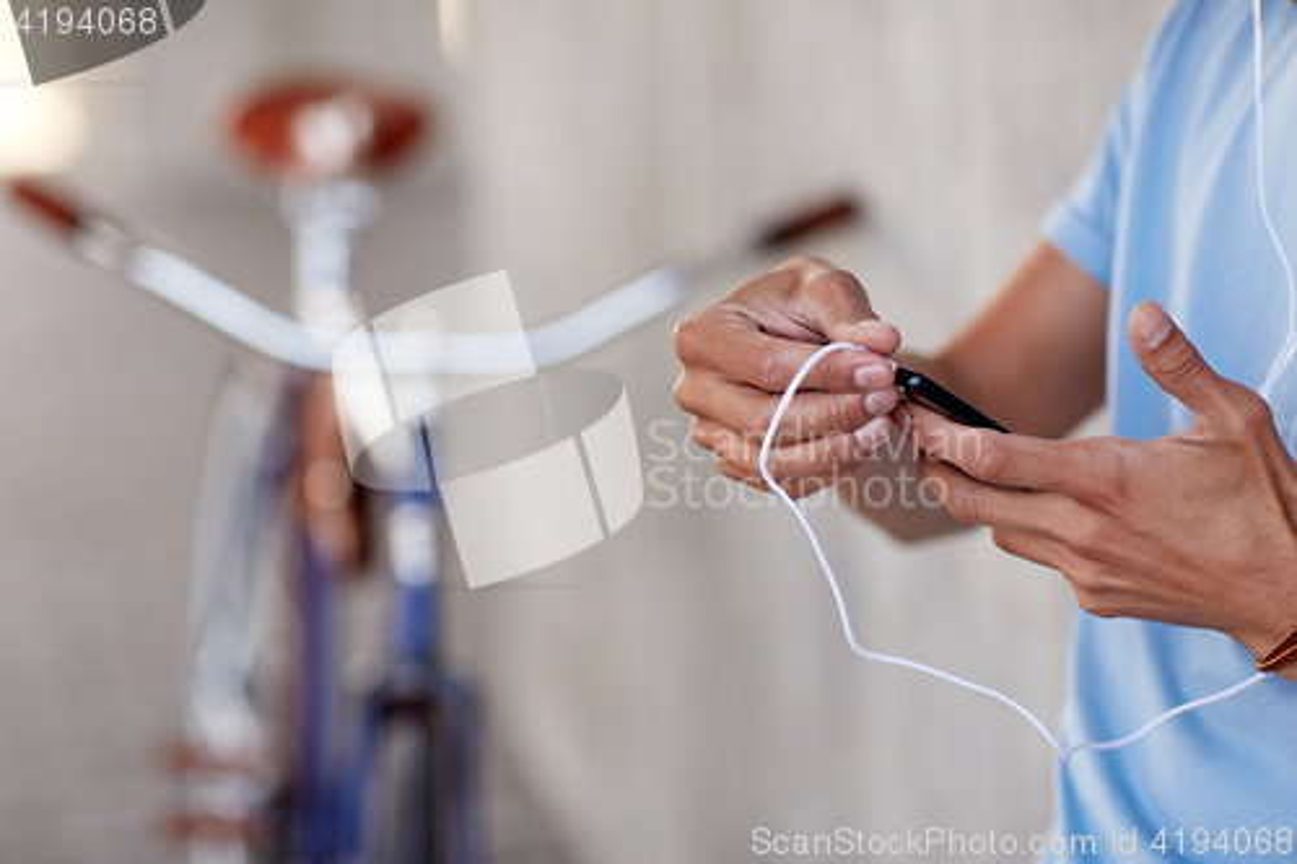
Could you check if the handlebar grip @ (813, 221) is closer to the camera than 2000 millimeters?
(A) No (B) Yes
Answer:
(B)
How far is the handlebar grip @ (813, 221) to the black smartphone @ (940, 400)?
(A) 351 millimeters (B) 246 millimeters (C) 500 millimeters
Answer:
(C)
How much farther into the scene does the spot at pixel (878, 40) lie than the black smartphone @ (940, 400)?
(A) 1226 millimeters (B) 463 millimeters (C) 753 millimeters (D) 285 millimeters
Answer:
(B)
At what distance from the camera does the spot at pixel (395, 701) appear?
(A) 1420 millimeters (B) 2166 millimeters (C) 611 millimeters (D) 931 millimeters
Answer:
(A)
Any idea how far the spot at pixel (1178, 89) is from the spot at pixel (1256, 146)?
(A) 43 millimeters (B) 78 millimeters
Answer:
(B)
What depth would a depth sensor at the camera report for the spot at pixel (1256, 146)?
(A) 5367 millimeters (B) 790 millimeters (C) 2833 millimeters (D) 1496 millimeters
Answer:
(B)
Range to the spot at pixel (1178, 89)?
(A) 1235 millimeters (B) 854 millimeters
Answer:
(B)
